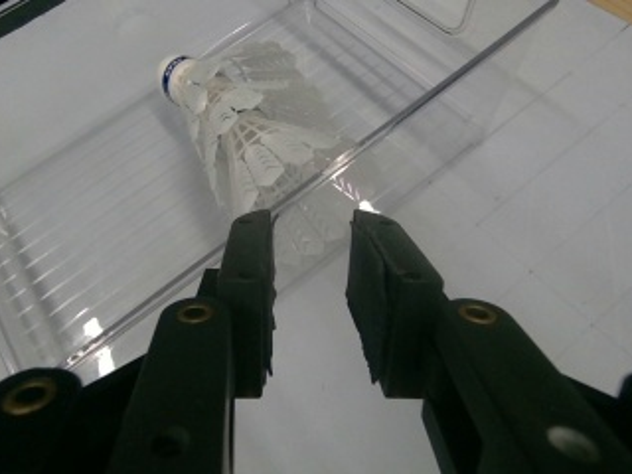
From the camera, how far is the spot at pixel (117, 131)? I'd say 236 millimeters.
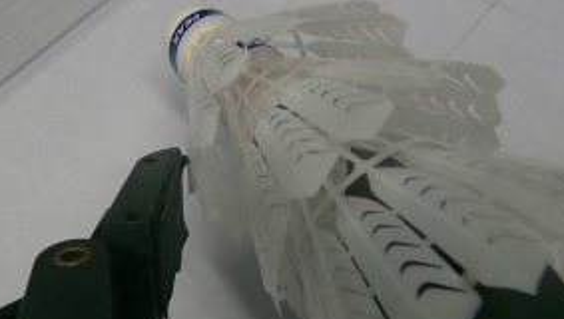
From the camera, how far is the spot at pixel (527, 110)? I'd say 140 millimeters.
